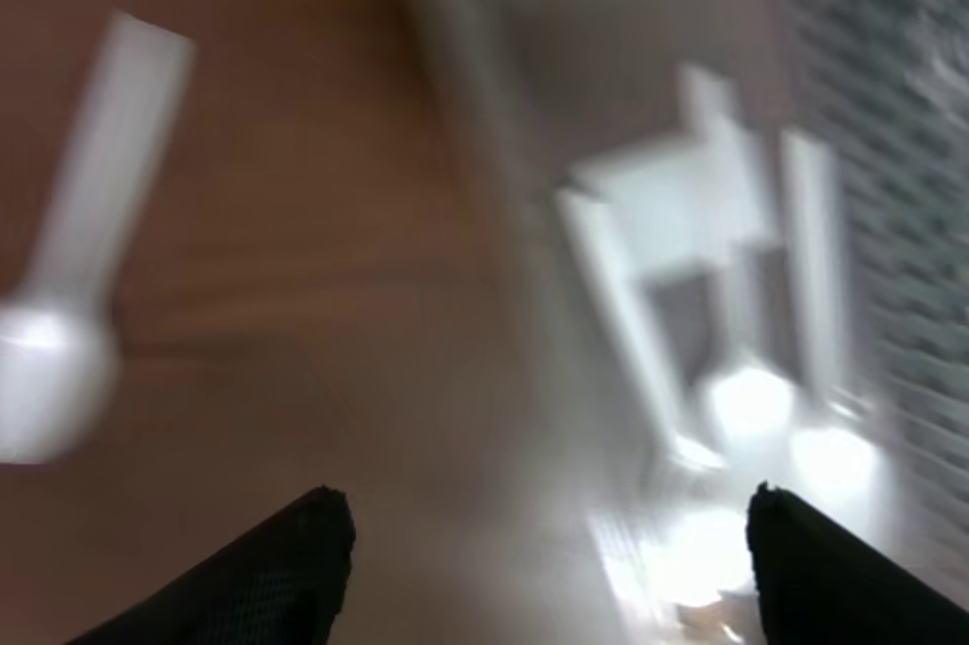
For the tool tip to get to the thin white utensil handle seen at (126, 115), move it 15cm to the left, 4cm up and 16cm forward.
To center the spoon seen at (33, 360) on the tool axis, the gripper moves 18cm to the left and 4cm down.
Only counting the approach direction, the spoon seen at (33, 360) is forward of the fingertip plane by 12cm.
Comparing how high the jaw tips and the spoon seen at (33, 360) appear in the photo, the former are lower.
